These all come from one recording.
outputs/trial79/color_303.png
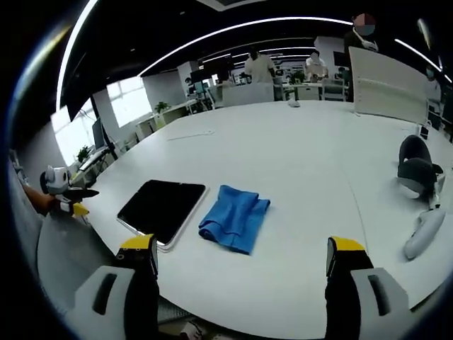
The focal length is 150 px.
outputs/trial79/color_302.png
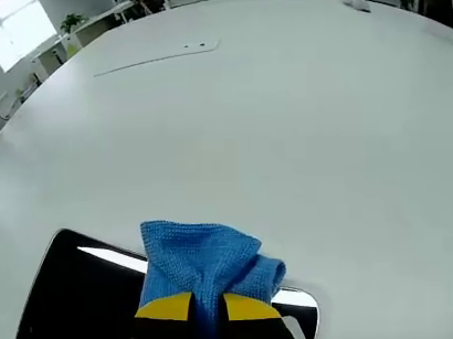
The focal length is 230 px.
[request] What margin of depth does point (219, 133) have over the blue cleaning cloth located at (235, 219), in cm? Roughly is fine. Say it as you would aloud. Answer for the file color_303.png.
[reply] Forty-one centimetres
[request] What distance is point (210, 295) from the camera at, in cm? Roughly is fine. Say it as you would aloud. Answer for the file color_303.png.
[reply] Fourteen centimetres
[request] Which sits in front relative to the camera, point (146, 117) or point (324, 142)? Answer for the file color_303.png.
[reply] Point (324, 142)
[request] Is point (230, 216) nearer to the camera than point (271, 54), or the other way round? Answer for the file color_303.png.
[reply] Point (230, 216)
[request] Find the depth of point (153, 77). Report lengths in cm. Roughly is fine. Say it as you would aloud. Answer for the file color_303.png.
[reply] Four hundred twenty-eight centimetres
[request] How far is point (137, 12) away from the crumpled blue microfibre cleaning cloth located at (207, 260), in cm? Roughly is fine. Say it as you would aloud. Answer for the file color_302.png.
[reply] Four hundred seventeen centimetres
